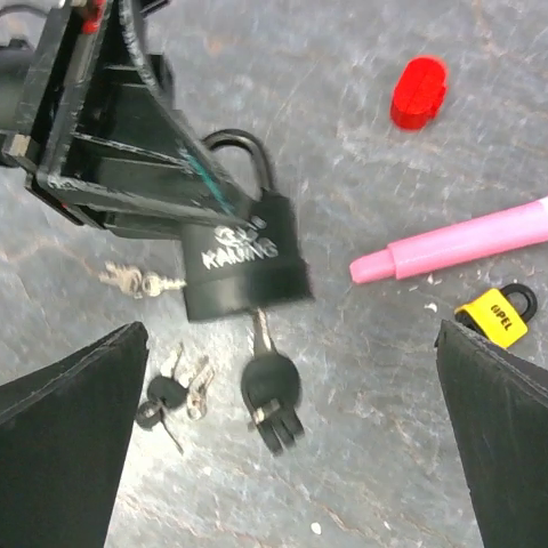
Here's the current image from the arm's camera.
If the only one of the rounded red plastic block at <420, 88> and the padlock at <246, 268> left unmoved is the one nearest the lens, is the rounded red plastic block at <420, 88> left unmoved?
No
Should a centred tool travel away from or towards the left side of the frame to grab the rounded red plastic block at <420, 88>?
Away from
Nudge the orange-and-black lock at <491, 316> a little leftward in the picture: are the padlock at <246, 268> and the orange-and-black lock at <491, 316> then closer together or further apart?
Closer together
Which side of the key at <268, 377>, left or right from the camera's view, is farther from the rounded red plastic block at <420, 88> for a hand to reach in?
Left
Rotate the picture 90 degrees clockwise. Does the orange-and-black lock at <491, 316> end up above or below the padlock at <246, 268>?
Below
